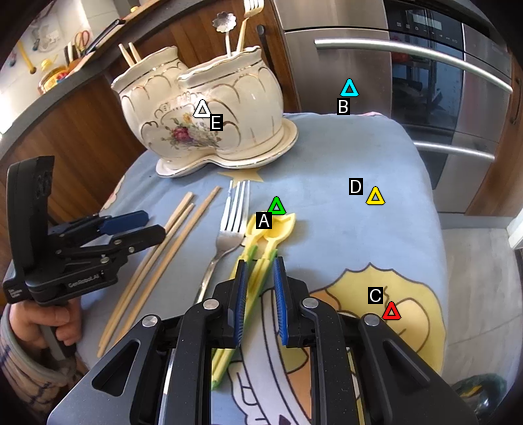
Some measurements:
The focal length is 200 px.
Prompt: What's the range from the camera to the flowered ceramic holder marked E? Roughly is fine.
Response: 0.14 metres

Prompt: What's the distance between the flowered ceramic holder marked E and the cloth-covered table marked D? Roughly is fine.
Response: 0.16 metres

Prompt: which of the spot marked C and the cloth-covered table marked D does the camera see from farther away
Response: The cloth-covered table marked D

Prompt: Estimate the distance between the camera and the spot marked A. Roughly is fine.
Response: 0.17 metres

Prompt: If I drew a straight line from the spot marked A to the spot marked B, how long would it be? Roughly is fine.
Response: 0.33 metres

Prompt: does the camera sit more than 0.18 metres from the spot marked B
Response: Yes

